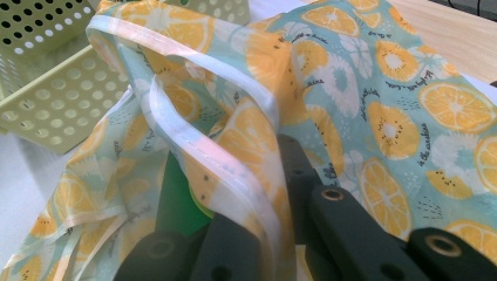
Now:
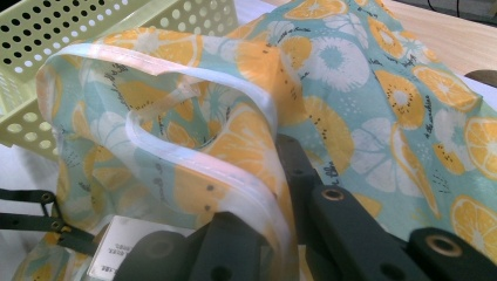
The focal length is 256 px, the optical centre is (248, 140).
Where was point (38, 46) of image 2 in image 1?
[39, 26]
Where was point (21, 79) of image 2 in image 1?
[21, 60]
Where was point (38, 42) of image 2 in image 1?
[39, 22]
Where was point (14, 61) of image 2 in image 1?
[14, 41]
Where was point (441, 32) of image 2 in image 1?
[467, 34]
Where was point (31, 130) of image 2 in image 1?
[27, 118]
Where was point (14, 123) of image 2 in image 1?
[11, 110]
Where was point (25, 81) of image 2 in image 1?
[25, 63]
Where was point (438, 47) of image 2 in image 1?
[463, 51]
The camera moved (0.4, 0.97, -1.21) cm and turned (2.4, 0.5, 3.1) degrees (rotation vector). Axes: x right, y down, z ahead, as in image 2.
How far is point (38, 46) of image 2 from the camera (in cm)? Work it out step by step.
In image 1: (39, 26)
Lens distortion: small
Without the rotation = (39, 26) rotated by (-2.4, -0.5, -3.1) degrees = (33, 49)
Disparity in x = 33 − 38 = -5 px, too small to triangulate
Estimated depth ≈ 35.4 cm
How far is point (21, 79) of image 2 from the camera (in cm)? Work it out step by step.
In image 1: (21, 60)
Lens distortion: small
Without the rotation = (21, 60) rotated by (-2.4, -0.5, -3.1) degrees = (16, 83)
Disparity in x = 16 − 21 = -5 px, too small to triangulate
Estimated depth ≈ 36.1 cm
